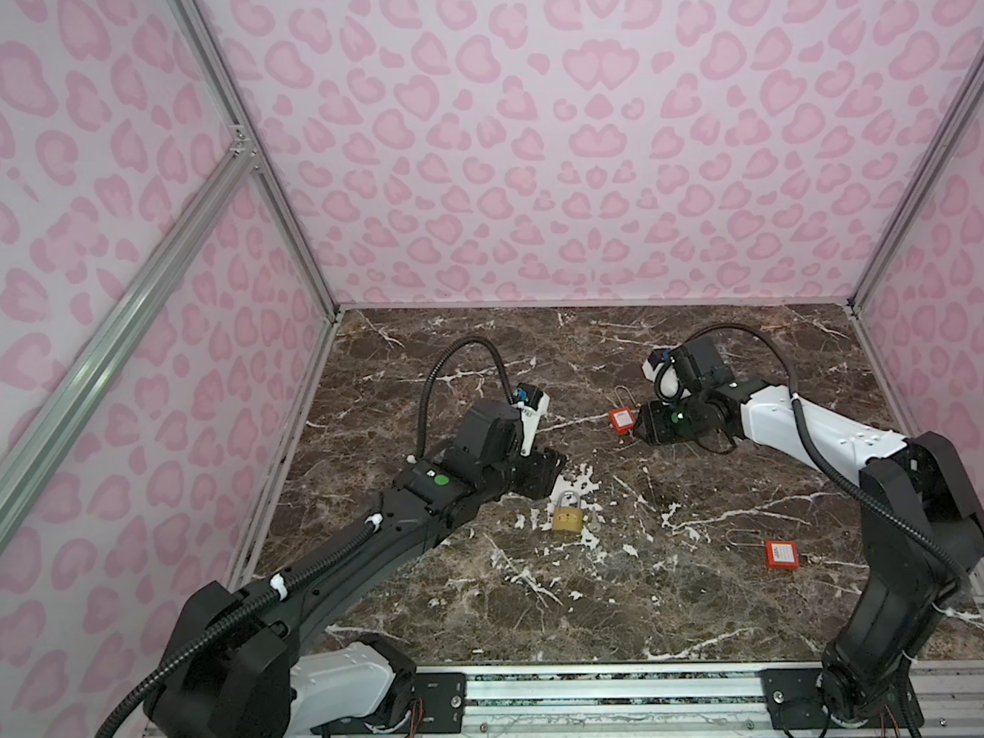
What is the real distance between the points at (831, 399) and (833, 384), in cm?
4.0
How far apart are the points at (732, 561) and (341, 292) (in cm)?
96.9
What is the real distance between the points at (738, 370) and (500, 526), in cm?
55.5
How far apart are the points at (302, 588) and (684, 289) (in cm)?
99.1
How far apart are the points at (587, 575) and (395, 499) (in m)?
0.411
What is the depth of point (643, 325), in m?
1.192
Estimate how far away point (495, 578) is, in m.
0.857
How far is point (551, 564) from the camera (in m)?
0.874
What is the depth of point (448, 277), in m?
1.209
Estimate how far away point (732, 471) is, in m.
0.971
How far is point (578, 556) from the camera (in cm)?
87.7
